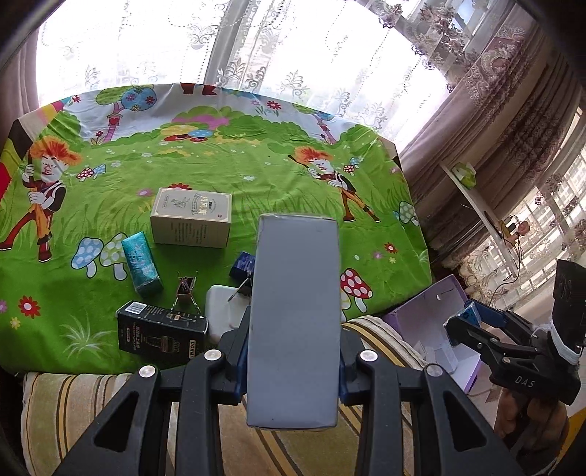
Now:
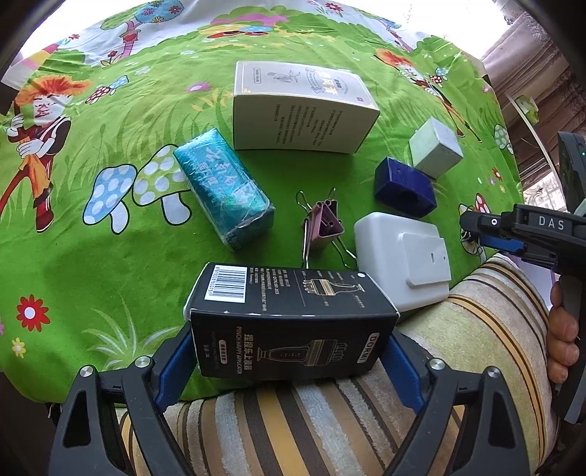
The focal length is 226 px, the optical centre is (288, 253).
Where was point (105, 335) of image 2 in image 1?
[73, 329]
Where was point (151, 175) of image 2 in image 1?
[110, 250]
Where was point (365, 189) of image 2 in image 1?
[226, 271]
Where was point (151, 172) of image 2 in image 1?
[111, 248]
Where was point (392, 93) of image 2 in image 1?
[284, 194]
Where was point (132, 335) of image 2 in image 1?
[87, 331]
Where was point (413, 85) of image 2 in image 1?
[314, 181]
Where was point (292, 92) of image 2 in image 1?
[179, 215]
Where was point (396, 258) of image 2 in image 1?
[222, 310]
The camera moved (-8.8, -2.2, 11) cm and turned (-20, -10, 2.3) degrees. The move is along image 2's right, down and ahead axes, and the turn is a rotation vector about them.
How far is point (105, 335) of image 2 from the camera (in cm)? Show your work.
Match in image 1: (73, 329)
Lens distortion: too large to triangulate
Estimated depth ≈ 9.9 cm
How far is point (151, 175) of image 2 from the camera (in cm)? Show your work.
Match in image 1: (110, 250)
Lens distortion: too large to triangulate
Estimated depth ≈ 13.1 cm
